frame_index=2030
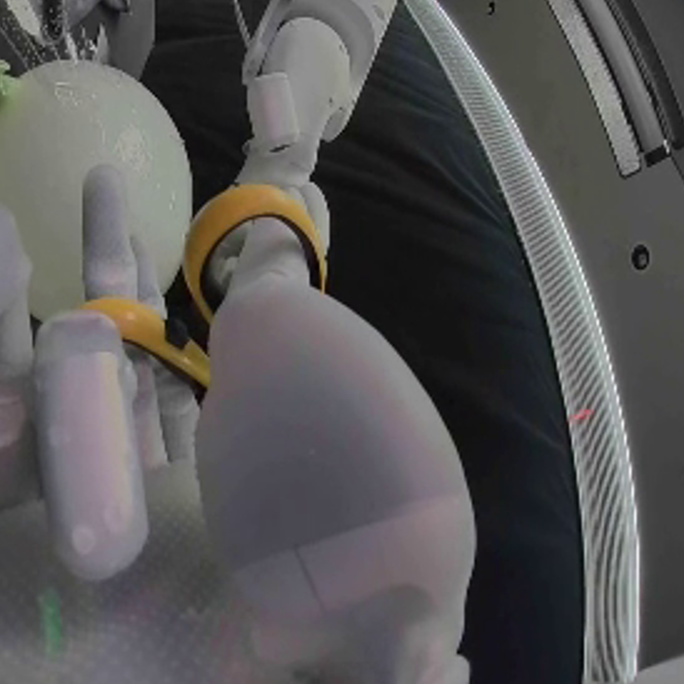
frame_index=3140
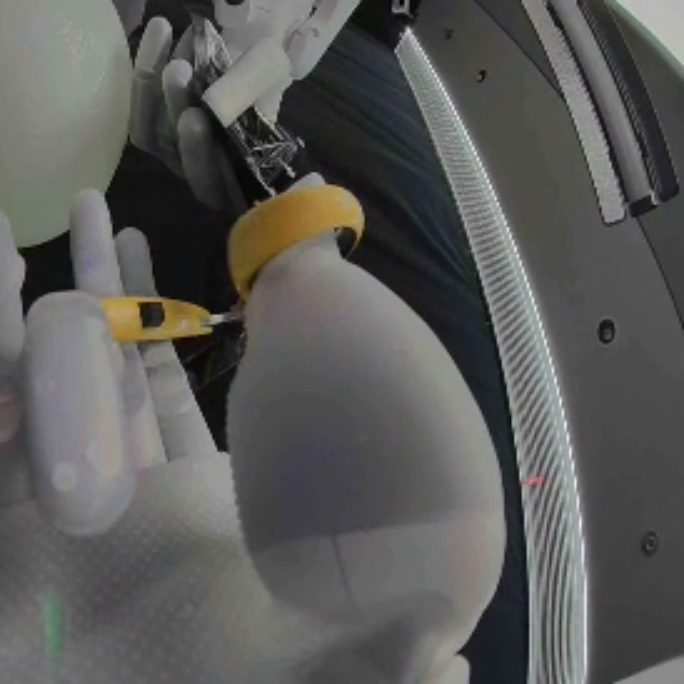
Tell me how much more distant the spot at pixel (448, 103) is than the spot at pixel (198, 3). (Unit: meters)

Approx. 0.84 m.

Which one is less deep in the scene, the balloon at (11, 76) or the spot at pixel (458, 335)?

The balloon at (11, 76).

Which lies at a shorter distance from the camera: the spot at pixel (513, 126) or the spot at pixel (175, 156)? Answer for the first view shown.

The spot at pixel (175, 156).

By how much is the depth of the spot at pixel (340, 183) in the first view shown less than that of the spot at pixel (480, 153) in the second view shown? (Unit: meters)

0.64 m.

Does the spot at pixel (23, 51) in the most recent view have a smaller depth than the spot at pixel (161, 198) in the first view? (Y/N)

Y.

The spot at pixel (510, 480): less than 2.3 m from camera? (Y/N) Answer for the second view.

Y.

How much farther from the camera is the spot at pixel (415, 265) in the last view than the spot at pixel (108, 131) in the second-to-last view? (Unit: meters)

1.35 m.

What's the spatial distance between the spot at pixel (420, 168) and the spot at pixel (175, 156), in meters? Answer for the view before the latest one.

Approx. 1.47 m.

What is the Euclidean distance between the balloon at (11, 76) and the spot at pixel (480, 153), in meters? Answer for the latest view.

Approx. 2.17 m.

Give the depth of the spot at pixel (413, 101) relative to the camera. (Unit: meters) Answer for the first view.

Approx. 1.66 m.

